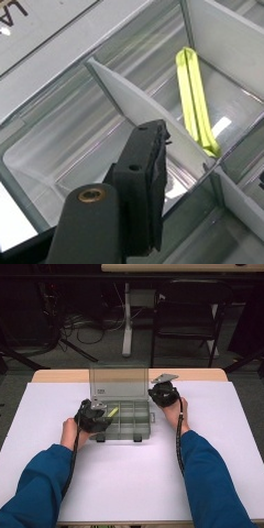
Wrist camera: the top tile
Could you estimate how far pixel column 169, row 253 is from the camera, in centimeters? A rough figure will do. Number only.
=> 12
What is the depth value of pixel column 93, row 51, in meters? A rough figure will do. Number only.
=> 0.12
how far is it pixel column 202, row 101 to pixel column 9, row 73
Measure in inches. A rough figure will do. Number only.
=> 5
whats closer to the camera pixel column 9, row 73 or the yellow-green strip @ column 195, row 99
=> yellow-green strip @ column 195, row 99
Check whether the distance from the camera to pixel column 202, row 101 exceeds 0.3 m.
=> No.
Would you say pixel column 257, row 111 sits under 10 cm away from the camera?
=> No.
